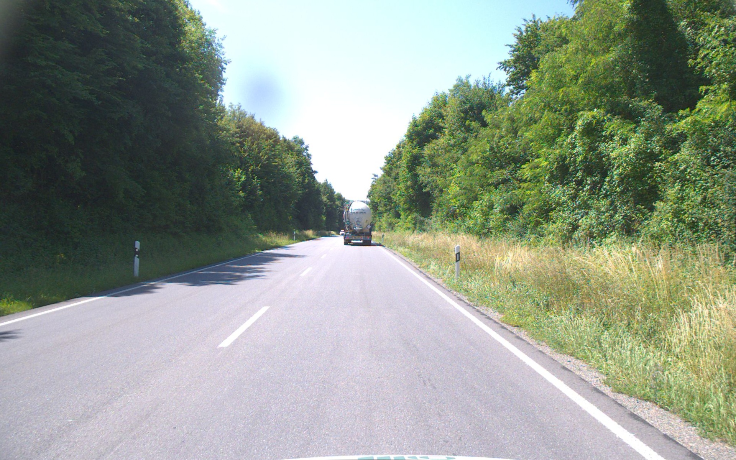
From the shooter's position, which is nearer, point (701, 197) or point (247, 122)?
point (701, 197)

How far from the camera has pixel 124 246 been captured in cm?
2702

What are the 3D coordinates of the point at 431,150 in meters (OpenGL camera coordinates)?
(5.22, 6.49, -55.94)

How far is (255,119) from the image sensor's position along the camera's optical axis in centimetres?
7660

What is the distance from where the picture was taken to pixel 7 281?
13.8 metres

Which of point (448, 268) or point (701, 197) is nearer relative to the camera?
point (701, 197)

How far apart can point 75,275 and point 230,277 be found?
4330 millimetres

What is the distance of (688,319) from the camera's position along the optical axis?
23.0 ft

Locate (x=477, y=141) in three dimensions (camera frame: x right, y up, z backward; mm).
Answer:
(6025, 4754, -36251)

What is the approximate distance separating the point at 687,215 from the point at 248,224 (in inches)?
1982

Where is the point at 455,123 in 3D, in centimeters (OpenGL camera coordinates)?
(557, 664, -4208)

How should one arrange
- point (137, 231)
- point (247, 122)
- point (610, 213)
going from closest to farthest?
point (610, 213)
point (137, 231)
point (247, 122)

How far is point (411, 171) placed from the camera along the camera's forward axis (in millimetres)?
61625

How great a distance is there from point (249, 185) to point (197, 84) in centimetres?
3289

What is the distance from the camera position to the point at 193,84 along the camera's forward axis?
99.7 ft

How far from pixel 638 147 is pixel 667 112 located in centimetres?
281

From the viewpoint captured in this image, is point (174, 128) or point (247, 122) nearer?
point (174, 128)

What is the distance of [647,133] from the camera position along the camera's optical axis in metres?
17.7

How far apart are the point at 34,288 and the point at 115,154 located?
1578 centimetres

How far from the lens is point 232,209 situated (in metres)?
57.4

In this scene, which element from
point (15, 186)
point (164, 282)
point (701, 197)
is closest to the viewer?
point (701, 197)

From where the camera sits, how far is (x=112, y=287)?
15687mm

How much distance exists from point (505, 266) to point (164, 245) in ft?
68.3
